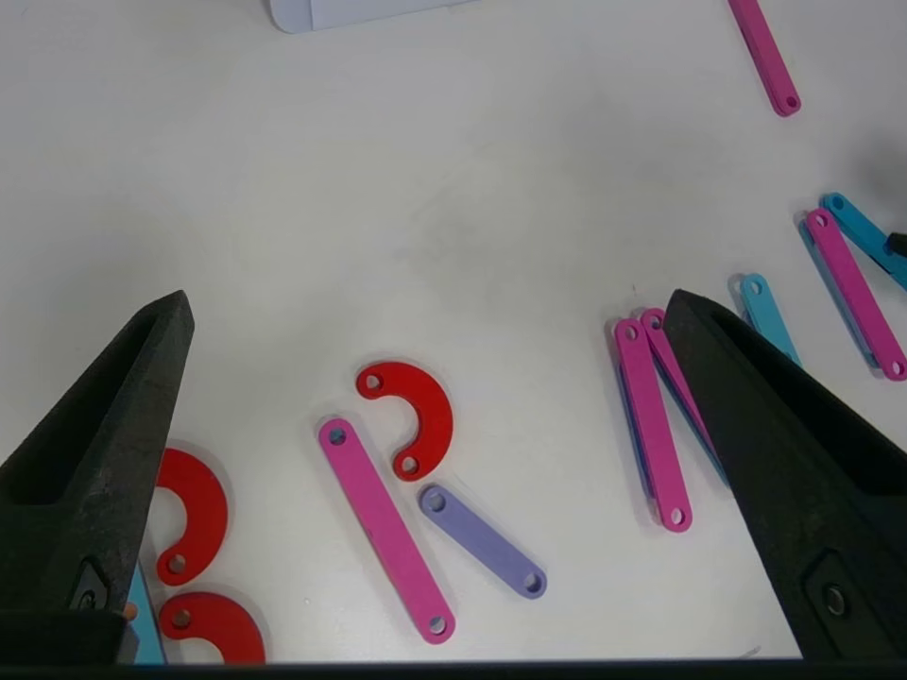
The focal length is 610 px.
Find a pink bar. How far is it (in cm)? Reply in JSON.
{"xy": [405, 568], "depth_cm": 32.3}
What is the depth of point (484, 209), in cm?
38.9
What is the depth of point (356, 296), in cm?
36.0
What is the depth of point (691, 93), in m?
0.443
